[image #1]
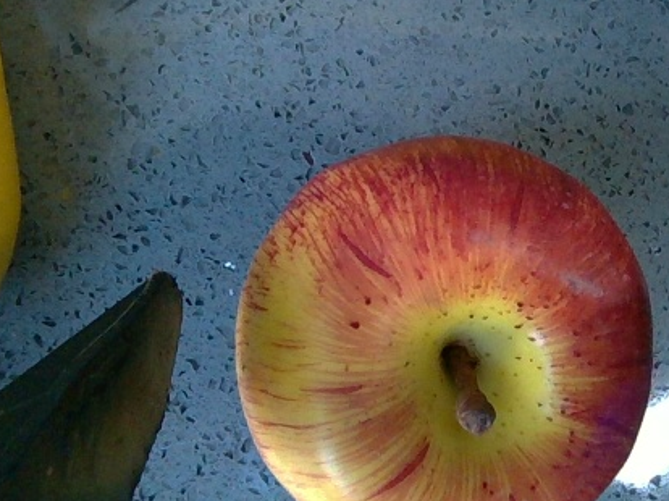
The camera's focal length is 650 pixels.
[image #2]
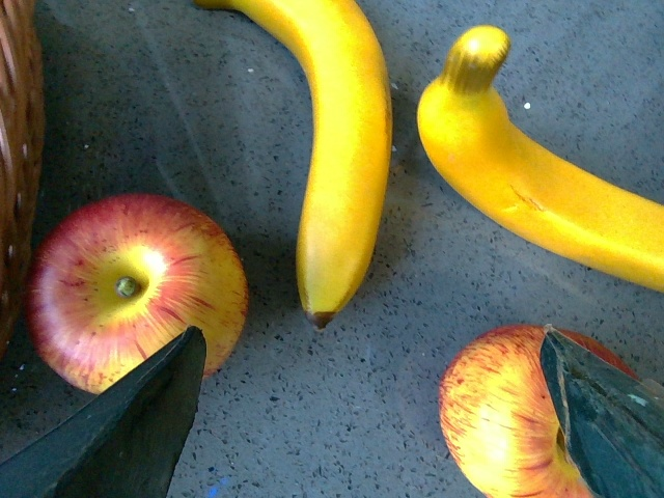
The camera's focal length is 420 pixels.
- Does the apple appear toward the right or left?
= left
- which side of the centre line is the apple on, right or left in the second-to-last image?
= right
